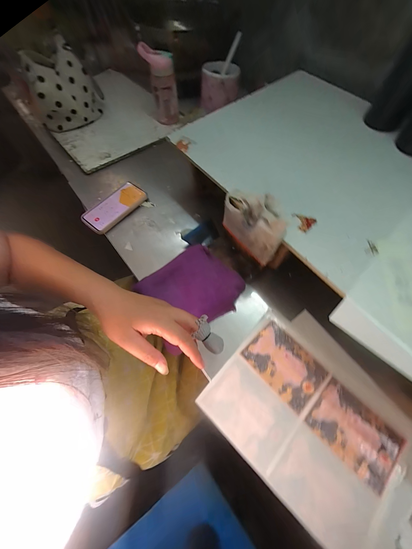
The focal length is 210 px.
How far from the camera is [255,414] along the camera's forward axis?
35.0 cm

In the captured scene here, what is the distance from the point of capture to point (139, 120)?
70.2cm

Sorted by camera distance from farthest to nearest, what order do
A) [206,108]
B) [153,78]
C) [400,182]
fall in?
1. [206,108]
2. [153,78]
3. [400,182]

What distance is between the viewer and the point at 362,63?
0.57m

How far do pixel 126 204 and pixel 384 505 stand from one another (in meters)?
0.72

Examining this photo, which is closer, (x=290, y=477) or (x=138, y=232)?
(x=290, y=477)

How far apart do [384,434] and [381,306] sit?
217 mm

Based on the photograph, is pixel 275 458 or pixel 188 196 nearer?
pixel 275 458

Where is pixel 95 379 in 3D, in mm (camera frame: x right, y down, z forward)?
(-153, 145, 293)

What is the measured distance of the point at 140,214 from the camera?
0.53m

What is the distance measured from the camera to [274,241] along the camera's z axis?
347 mm

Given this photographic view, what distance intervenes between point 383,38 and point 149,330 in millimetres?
867

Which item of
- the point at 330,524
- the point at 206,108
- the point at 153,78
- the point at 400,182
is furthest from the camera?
the point at 206,108

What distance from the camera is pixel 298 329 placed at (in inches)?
16.34

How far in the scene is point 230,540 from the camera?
509 millimetres

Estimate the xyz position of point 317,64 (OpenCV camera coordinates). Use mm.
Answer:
(327, -614, 623)

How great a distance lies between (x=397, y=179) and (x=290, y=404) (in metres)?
0.53

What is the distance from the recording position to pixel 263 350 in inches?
15.55

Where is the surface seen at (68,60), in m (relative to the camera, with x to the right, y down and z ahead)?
(-0.350, -0.545, 0.543)

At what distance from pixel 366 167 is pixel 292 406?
54.9cm

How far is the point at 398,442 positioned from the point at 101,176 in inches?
32.86

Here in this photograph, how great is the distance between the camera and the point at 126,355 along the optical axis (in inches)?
16.29

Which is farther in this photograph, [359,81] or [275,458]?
[359,81]
